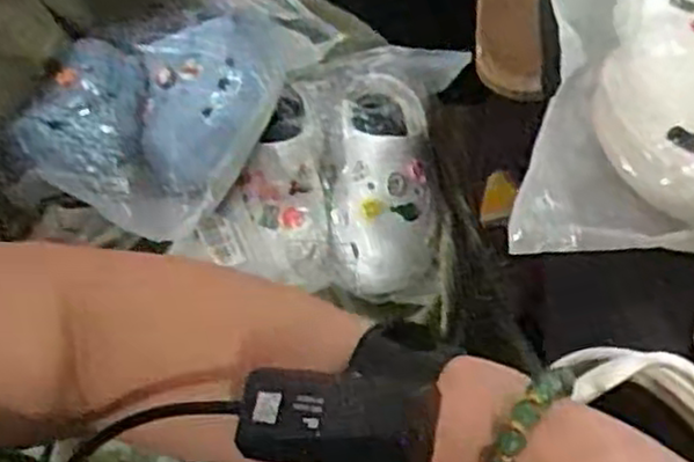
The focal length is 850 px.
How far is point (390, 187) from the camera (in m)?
0.850
